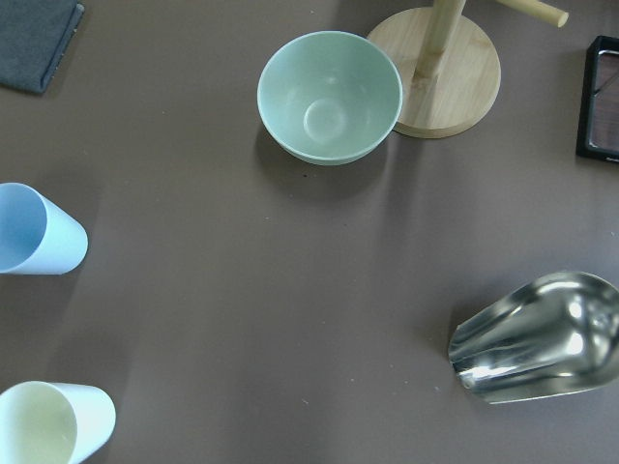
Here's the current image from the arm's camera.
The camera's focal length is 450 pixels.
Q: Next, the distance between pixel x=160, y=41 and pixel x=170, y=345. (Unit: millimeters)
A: My estimate is 336 mm.
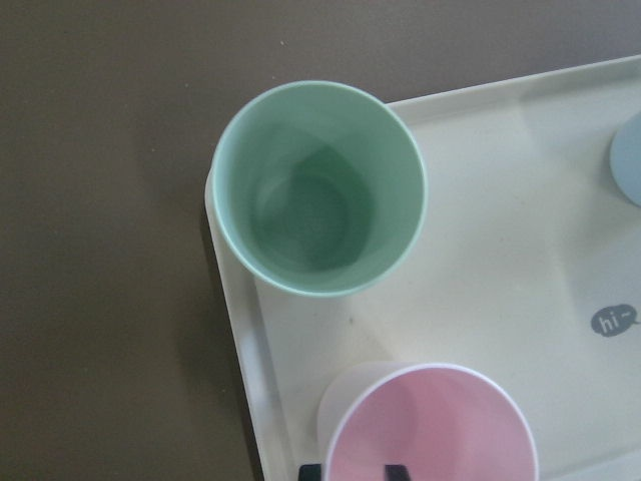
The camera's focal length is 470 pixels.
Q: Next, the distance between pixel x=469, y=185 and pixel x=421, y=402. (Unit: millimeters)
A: My estimate is 118 mm.
